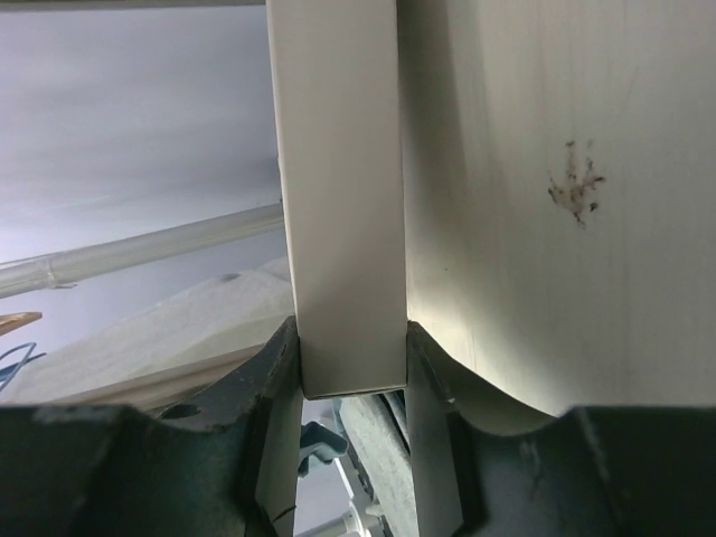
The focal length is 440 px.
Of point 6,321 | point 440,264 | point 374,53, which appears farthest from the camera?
point 6,321

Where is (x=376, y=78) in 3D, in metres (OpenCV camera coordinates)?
(0.004, -0.050, 0.113)

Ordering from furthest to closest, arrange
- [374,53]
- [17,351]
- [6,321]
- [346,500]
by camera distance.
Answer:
[346,500]
[17,351]
[6,321]
[374,53]

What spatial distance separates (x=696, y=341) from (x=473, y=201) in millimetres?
69

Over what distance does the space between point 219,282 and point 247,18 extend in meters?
0.343

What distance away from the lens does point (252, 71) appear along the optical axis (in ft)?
1.206

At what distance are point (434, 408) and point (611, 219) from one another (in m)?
0.053

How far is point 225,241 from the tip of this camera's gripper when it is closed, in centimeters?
25.9

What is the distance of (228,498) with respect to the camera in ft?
0.197

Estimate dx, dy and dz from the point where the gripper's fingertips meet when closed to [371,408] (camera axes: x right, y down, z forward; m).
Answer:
(0.010, 0.098, 0.231)

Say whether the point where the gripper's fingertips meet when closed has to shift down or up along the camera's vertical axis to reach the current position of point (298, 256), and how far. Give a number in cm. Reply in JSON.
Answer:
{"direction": "up", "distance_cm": 2.4}

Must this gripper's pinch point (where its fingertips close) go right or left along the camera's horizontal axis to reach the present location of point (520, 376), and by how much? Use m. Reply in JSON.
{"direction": "right", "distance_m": 0.049}

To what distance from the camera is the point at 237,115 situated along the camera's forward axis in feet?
1.417

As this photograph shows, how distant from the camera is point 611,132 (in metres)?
0.085

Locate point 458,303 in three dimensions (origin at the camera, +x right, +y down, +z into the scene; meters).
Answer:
(0.034, 0.011, 0.155)

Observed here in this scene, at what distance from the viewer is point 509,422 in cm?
6.6

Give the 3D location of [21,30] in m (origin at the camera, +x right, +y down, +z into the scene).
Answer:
(-0.203, -0.145, 0.260)

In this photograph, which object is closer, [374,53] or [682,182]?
[682,182]

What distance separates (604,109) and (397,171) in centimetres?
5.0

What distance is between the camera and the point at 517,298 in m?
0.123

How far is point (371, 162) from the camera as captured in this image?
0.116 m

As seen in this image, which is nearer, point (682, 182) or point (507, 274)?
point (682, 182)

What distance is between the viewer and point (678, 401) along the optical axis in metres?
0.085

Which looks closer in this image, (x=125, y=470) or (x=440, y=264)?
(x=125, y=470)

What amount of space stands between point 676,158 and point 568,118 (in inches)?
0.99

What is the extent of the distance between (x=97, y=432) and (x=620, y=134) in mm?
95

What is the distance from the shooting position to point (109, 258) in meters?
0.346
